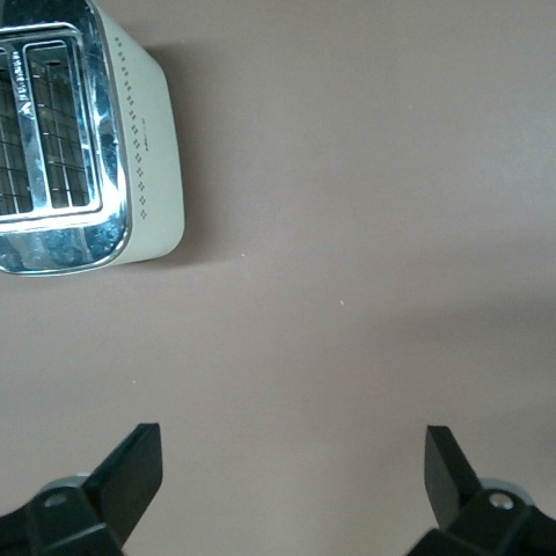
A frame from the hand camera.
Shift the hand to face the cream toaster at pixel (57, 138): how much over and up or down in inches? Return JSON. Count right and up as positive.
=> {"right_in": -9.3, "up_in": 6.9}
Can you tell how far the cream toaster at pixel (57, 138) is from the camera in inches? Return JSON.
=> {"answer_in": 16.3}
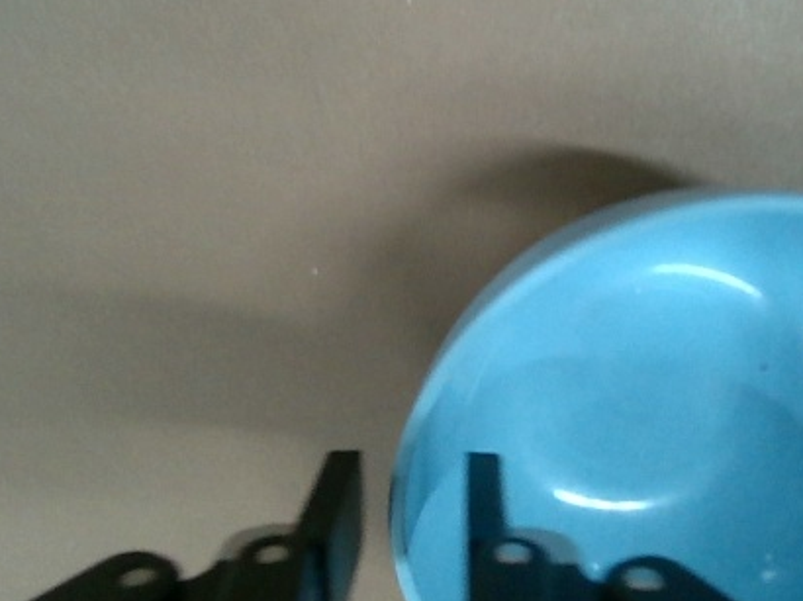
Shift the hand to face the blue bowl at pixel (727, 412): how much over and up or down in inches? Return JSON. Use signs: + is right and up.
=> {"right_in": 3.0, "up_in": 0.7}
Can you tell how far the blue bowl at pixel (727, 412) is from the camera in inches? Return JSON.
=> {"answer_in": 7.4}
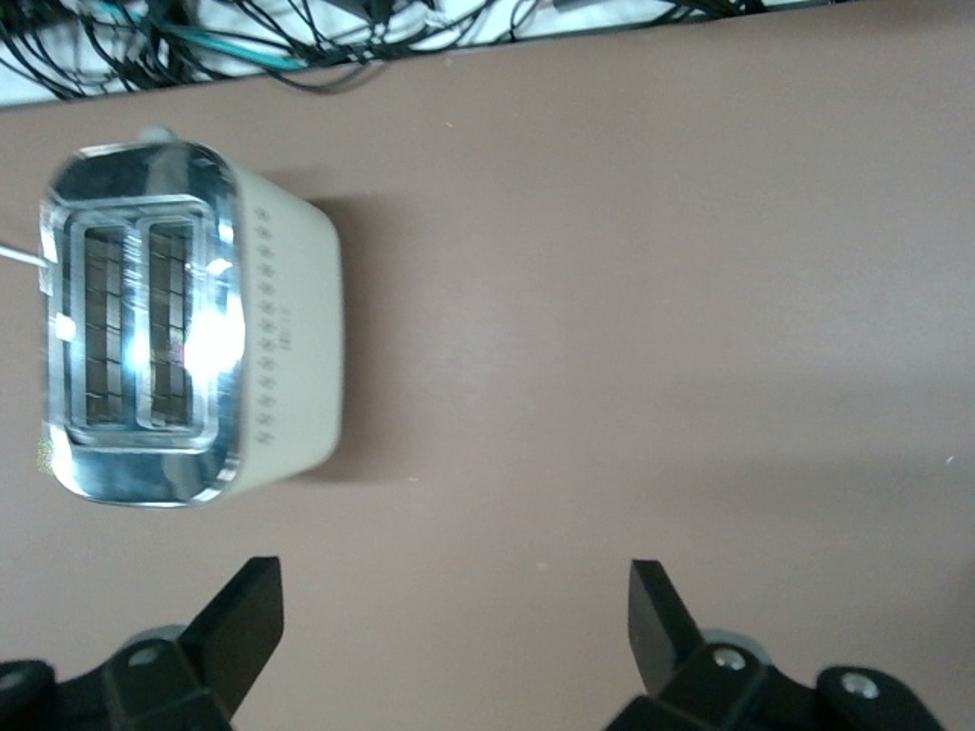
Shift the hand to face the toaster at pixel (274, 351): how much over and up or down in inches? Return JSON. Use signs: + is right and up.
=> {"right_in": -5.8, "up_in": 2.1}
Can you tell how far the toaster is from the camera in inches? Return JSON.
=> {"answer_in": 16.8}
